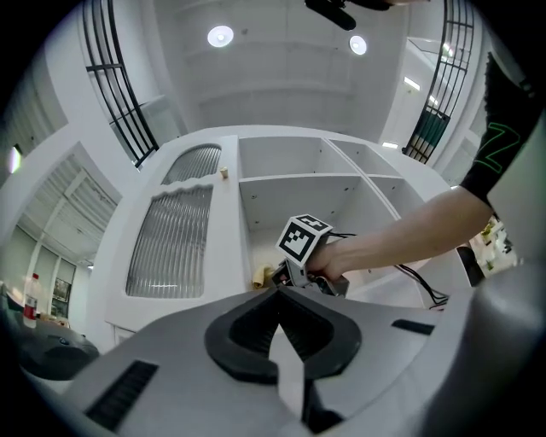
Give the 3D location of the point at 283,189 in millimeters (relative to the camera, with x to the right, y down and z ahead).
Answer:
(22, -89, 360)

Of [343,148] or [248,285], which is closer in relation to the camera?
[248,285]

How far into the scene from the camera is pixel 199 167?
1.099 feet

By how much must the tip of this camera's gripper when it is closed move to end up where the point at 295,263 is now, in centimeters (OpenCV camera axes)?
(2.5, 1.7, 9.7)

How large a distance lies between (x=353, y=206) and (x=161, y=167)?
696mm

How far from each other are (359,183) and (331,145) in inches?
9.33

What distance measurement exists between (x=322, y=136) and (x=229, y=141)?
0.429 metres

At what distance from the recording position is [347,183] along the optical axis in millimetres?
384

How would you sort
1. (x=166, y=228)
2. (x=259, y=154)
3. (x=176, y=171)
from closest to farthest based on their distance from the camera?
1. (x=166, y=228)
2. (x=176, y=171)
3. (x=259, y=154)

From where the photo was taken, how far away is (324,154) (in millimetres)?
547

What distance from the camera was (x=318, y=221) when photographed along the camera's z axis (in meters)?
0.238

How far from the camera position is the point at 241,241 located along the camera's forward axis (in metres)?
0.222

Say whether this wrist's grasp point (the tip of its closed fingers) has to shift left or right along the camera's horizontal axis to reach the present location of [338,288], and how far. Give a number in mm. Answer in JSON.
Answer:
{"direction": "right", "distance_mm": 103}

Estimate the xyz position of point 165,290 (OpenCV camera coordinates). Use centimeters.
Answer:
(-17.6, 11.1, 15.1)

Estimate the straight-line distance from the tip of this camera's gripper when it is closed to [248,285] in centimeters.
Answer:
12.1

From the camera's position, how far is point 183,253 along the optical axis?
0.190 metres

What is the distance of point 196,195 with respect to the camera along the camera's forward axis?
268 millimetres

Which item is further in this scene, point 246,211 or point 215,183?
point 246,211

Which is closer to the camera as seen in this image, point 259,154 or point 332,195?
point 332,195

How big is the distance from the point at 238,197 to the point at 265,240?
254 mm

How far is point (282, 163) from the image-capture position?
0.608 m

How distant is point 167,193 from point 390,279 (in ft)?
1.808

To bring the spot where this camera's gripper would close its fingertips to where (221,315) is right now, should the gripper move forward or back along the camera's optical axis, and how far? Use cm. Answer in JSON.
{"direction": "back", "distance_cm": 4.9}

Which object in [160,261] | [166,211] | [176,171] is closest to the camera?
[160,261]

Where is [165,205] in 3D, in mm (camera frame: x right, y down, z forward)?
(-261, -37, 250)

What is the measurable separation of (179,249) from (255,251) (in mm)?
290

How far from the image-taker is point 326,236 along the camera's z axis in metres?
0.225
